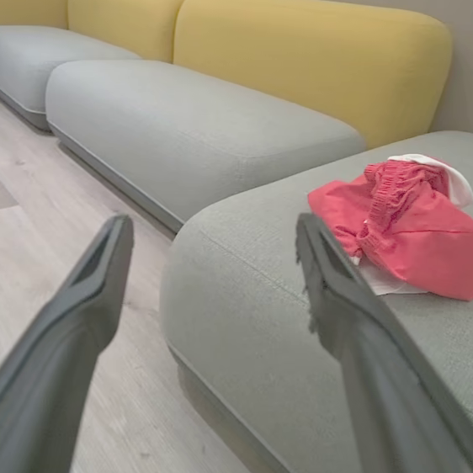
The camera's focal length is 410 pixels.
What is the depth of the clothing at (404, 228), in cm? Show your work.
True size ≈ 13.9 cm
Opposite edges: (385, 271), (433, 164)
Size in pixels = √((433 − 385)² + (271 − 164)²) = 117 px
Depth = focal length × true size / size in pixels = 410 × 13.9 / 117 = 48.7 cm
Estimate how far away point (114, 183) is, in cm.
134.1
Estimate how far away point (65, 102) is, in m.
1.519
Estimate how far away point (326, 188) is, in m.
0.565
